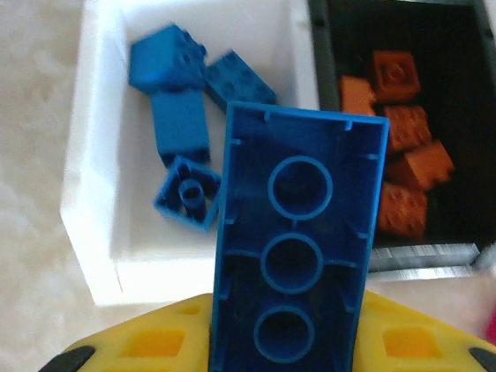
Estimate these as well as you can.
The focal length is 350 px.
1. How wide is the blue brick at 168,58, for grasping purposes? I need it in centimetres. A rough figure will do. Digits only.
5
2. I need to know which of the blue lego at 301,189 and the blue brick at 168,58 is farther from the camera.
blue brick
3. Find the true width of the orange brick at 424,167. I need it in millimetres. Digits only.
28
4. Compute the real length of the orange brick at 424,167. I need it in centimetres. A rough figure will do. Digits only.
4
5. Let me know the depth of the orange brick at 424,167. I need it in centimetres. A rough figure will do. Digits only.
23
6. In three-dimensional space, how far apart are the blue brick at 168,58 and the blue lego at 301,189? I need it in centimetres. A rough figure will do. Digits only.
17
